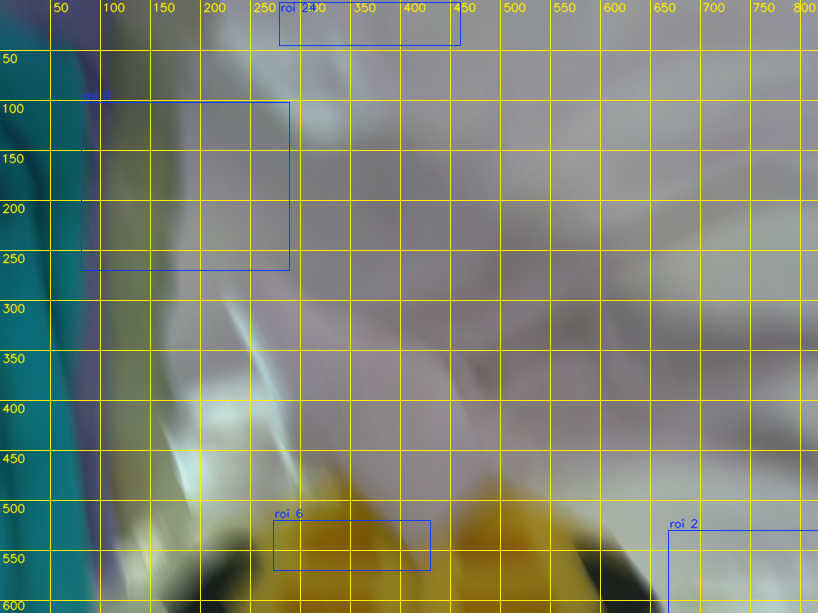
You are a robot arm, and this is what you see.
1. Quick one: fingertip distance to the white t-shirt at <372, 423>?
Approximately 2 centimetres
